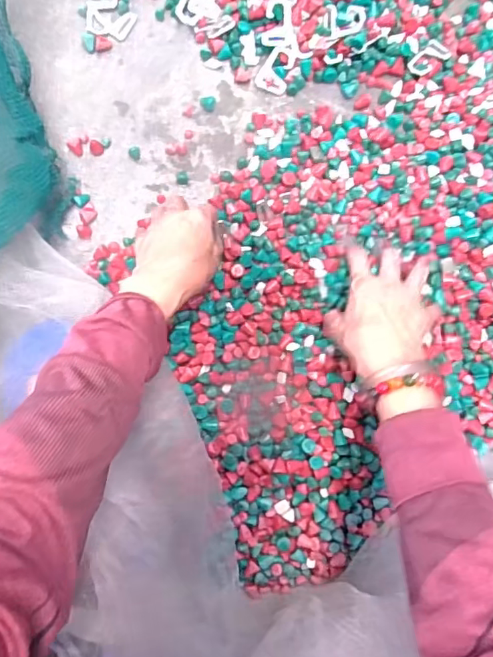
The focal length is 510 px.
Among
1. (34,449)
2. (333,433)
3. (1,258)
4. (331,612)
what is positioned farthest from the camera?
(333,433)

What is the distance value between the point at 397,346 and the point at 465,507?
0.422ft

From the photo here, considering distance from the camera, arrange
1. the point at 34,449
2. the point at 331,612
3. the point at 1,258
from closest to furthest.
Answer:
the point at 34,449 → the point at 331,612 → the point at 1,258

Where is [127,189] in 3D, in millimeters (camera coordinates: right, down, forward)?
(-123, -143, 529)

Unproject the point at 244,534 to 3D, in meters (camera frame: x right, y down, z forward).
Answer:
(-0.002, 0.204, 0.506)

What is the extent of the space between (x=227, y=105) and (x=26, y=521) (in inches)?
17.31

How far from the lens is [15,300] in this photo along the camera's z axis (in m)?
0.447

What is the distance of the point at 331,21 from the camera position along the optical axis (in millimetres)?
511

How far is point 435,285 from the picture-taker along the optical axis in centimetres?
48.5

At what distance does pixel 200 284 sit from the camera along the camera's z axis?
420 millimetres

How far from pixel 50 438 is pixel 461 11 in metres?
0.581

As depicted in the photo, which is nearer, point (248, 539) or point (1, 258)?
point (1, 258)

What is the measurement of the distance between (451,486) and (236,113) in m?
0.412

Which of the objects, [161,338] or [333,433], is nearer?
[161,338]

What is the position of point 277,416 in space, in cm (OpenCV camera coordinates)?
(3.0, 8.4, 48.8)

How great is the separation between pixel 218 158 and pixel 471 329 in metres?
0.311

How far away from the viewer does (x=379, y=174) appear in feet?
1.701

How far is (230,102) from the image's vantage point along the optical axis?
53.8 cm

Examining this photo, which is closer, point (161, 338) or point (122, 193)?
point (161, 338)

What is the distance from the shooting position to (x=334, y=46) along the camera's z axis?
20.37 inches

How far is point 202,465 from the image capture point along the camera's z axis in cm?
48.0

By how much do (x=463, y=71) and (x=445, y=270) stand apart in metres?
0.215

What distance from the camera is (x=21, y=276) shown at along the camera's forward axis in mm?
443
